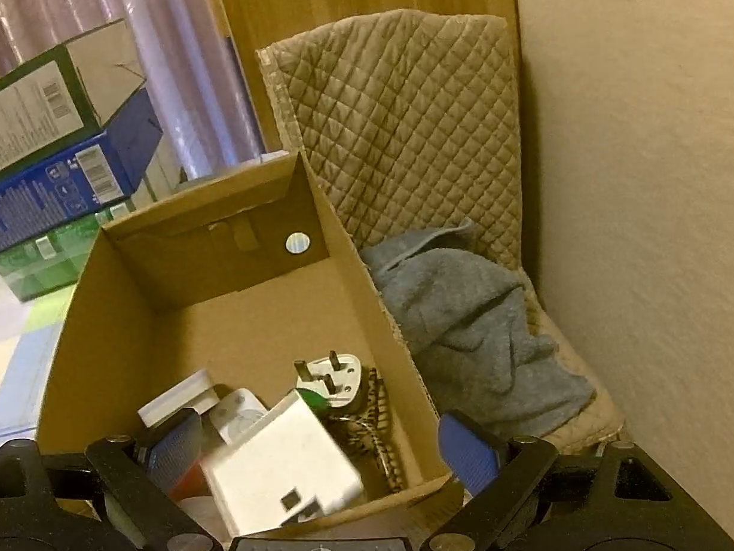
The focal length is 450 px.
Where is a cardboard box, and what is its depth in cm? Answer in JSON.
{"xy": [51, 103], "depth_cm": 41.5}
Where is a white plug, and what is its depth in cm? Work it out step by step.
Pixel: (333, 376)
Opposite edges: (296, 382), (363, 378)
Apparent span = √((363 - 296)² + (382 - 378)²) = 67 px
Real span ≈ 5.1 cm
Distance = focal length · real span / apparent span = 450 · 5.1 / 67 = 34.3 cm
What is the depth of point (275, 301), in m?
0.455
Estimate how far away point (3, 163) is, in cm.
44.8
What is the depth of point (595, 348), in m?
0.787
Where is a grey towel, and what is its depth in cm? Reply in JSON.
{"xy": [456, 306], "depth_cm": 68.1}
